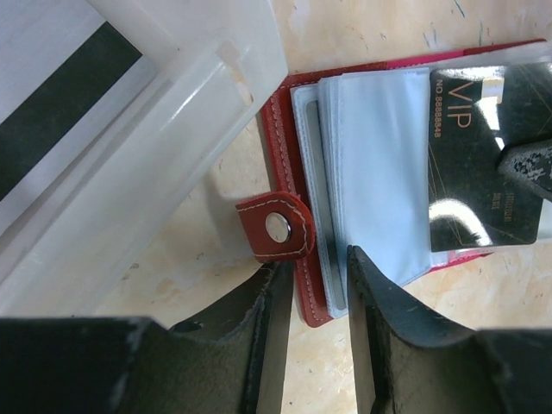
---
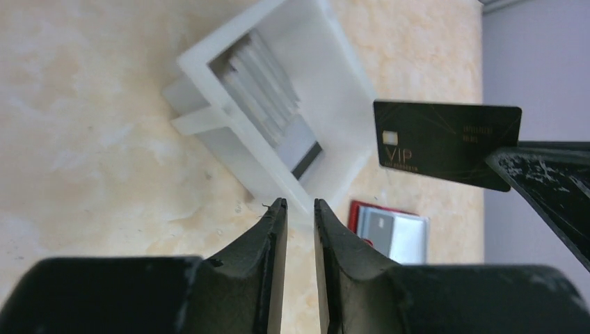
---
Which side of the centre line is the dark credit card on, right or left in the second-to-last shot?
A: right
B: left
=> A
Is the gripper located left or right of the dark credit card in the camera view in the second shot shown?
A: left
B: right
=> A
